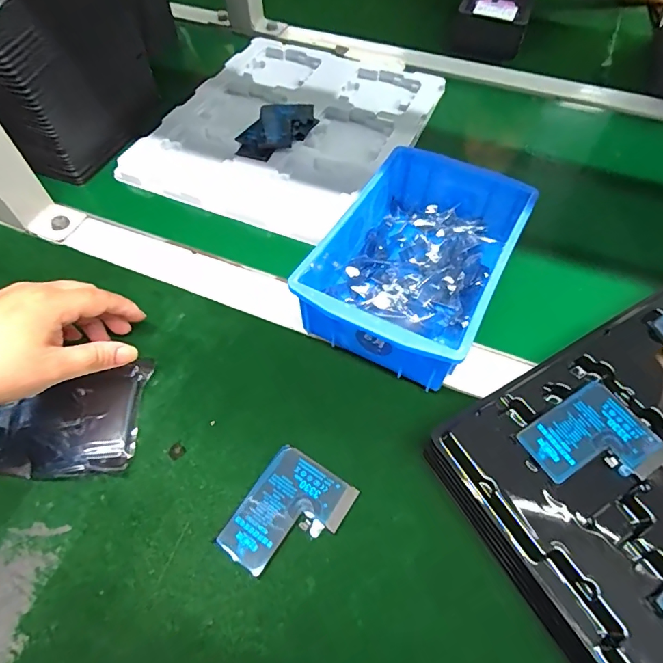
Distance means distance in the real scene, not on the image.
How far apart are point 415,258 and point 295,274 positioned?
13.1 centimetres

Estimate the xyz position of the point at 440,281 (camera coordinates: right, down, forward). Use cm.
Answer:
(9.3, -4.3, 37.1)

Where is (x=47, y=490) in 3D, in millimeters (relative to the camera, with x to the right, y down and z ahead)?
(-191, 107, 293)

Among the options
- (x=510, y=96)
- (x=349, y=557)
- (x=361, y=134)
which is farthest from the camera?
(x=510, y=96)

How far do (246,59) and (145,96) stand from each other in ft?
0.523

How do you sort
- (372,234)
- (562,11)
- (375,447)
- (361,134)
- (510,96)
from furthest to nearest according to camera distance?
(562,11), (510,96), (361,134), (372,234), (375,447)

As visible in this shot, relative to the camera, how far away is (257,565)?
0.870 ft

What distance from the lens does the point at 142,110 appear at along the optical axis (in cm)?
53.5

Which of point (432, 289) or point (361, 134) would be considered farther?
point (361, 134)

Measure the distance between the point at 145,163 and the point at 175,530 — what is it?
382 mm

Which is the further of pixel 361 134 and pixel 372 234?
pixel 361 134

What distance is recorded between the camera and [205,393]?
1.087 ft

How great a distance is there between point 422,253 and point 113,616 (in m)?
0.347

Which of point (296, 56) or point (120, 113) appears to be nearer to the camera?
point (120, 113)

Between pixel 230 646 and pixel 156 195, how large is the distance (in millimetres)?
416

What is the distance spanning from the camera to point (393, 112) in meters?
0.528

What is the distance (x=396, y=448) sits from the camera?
0.304 meters

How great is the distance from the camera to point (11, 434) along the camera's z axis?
0.305 metres

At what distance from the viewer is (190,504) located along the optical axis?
288 mm

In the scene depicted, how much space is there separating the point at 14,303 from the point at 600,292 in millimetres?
459

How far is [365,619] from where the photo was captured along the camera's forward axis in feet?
0.833

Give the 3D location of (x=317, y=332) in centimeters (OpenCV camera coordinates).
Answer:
(-1.1, 0.1, 35.4)

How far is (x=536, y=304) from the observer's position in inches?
15.49
